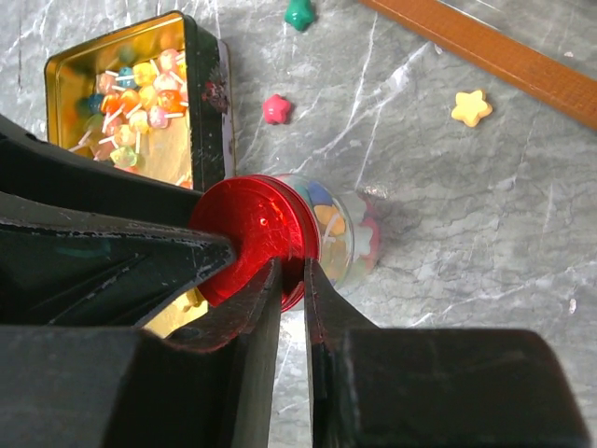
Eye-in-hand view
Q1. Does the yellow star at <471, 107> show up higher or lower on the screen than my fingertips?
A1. The yellow star at <471, 107> is higher in the photo.

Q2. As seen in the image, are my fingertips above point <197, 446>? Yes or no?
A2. Yes.

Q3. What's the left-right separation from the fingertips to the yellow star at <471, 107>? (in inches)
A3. Estimate: 4.3 inches to the right.

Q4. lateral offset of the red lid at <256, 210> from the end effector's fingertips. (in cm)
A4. 1.6 centimetres to the left.

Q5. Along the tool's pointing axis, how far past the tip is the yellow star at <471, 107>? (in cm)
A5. 12.3 centimetres.

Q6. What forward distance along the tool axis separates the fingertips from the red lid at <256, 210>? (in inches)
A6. Roughly 0.9 inches ahead of the tips.

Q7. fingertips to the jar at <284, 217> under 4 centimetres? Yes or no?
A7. yes

